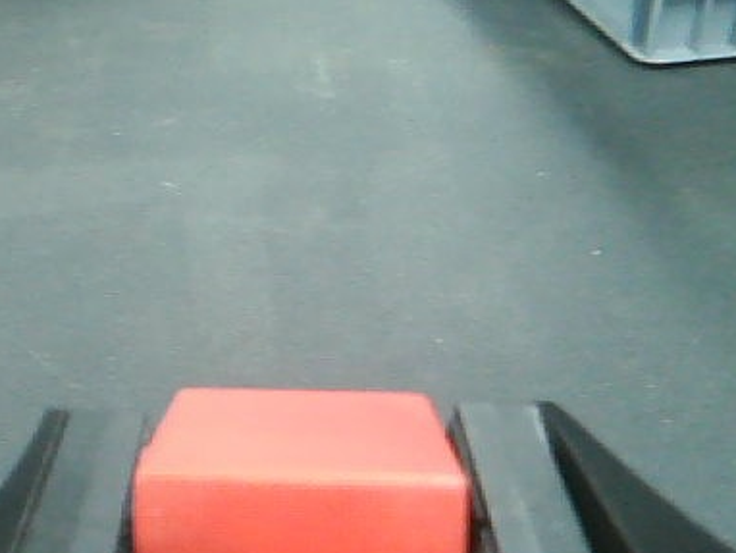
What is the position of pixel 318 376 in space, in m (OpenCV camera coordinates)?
(-0.027, 0.053, 0.511)

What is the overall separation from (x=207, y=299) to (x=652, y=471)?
10.17 inches

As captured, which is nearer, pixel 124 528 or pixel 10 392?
pixel 124 528

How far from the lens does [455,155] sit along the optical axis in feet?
2.308

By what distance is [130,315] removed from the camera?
54.9cm

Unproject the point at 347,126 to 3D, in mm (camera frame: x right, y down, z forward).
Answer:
(-16, -118, 739)

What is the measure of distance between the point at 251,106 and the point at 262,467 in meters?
0.691

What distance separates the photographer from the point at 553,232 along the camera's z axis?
0.626 m

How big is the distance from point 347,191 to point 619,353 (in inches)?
8.66

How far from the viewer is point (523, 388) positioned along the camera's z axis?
0.509 metres

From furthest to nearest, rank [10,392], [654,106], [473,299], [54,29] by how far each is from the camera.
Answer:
[54,29], [654,106], [473,299], [10,392]

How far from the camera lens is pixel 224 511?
0.092 metres

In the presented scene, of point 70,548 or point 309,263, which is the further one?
point 309,263

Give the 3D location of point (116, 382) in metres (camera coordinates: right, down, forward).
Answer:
(-0.134, 0.057, 0.504)

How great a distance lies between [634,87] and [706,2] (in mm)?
89

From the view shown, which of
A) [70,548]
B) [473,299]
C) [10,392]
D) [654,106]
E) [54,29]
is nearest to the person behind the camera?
[70,548]

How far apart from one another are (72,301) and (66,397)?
83mm

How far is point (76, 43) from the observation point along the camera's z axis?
2.825 feet

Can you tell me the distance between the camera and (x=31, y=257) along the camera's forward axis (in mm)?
591

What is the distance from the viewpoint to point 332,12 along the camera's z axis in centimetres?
92.4

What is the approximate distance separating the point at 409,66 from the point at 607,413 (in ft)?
1.386

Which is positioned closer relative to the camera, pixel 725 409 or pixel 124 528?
pixel 124 528

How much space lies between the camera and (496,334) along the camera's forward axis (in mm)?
544
